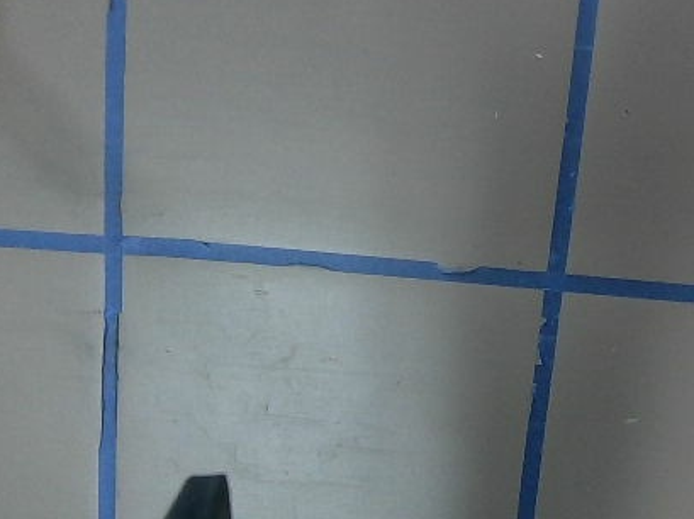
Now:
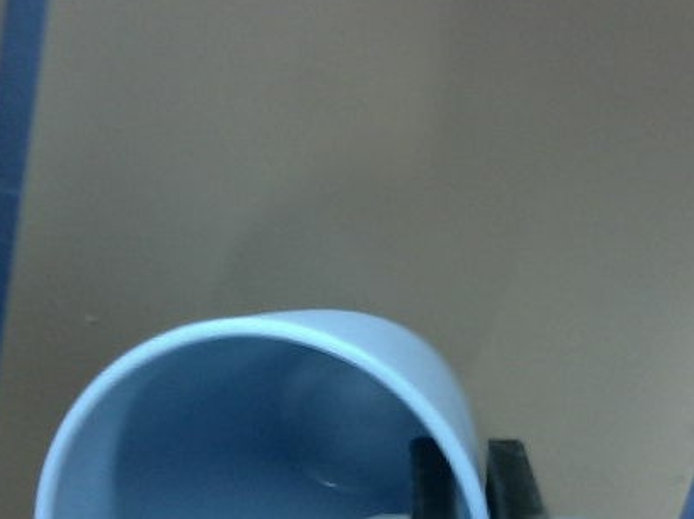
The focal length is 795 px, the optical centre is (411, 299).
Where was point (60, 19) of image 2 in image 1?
out of view
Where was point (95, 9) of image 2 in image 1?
out of view
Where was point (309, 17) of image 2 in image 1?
out of view
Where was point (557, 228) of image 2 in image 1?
out of view
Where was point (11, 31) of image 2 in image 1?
out of view
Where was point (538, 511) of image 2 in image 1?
on the gripper
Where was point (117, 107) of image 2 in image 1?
out of view
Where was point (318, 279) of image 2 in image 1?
out of view
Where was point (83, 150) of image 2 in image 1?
[622, 20]
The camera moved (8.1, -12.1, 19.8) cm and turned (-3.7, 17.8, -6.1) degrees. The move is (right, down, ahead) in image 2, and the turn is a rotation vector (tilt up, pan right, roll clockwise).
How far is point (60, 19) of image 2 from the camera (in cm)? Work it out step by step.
Same point in image 1: out of view, so can't triangulate
Depth ~ 19.6 cm
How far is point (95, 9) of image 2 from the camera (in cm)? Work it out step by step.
Same point in image 1: out of view, so can't triangulate
Depth ~ 19.7 cm
